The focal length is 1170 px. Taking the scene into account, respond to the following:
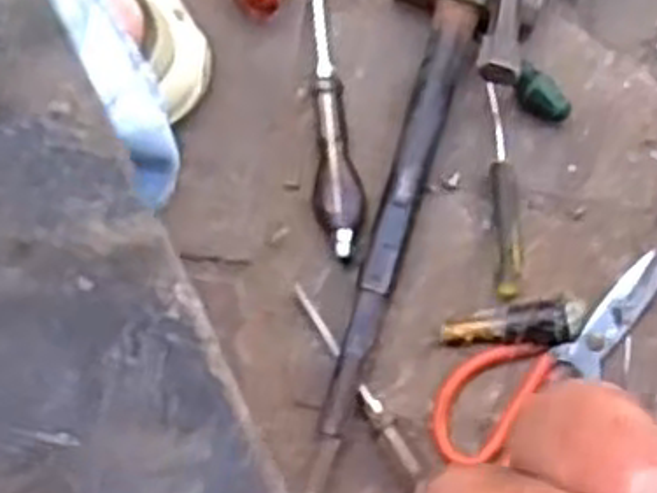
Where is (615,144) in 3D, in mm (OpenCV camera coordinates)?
(187, -68, 754)

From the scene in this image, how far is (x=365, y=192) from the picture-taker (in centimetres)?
77.4

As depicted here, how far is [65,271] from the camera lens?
131 mm

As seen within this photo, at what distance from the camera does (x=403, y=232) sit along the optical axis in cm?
74.6

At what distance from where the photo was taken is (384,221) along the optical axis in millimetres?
749

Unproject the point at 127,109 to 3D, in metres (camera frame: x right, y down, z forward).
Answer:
(-0.101, -0.071, 0.679)

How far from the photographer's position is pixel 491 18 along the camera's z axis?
2.443ft

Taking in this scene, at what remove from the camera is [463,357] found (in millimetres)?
749

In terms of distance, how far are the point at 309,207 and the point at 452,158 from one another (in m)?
0.099

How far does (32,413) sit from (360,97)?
0.661 meters

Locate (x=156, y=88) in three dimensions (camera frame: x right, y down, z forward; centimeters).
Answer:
(-9.7, -9.3, 76.2)

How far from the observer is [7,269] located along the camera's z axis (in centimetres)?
13.1

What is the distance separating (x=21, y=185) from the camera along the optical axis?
127 millimetres

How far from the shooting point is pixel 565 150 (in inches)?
29.90
